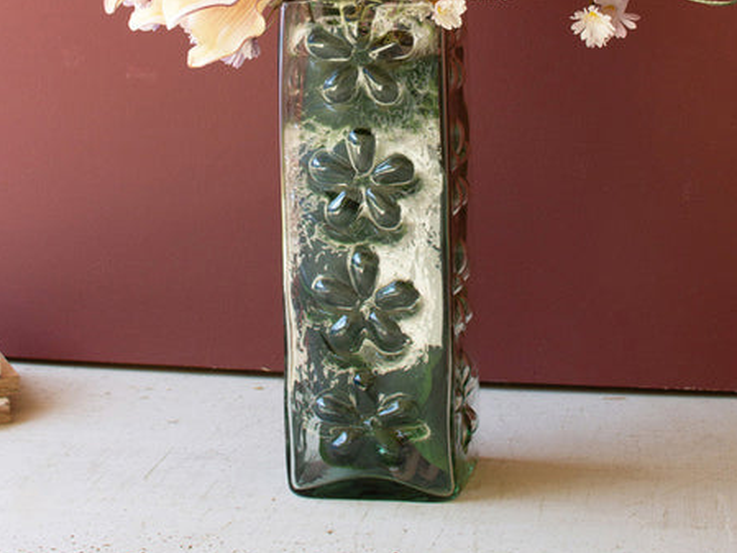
How much jaw opening does the embossed flower on vase at column 363, row 306 require?
Answer: 6.2 cm
Please report the distance between the lens and the green glass vase at column 375, row 248.
Answer: 117.2 cm
What distance is the embossed flower on vase at column 363, row 306 from the camera at?
Answer: 117.3 cm
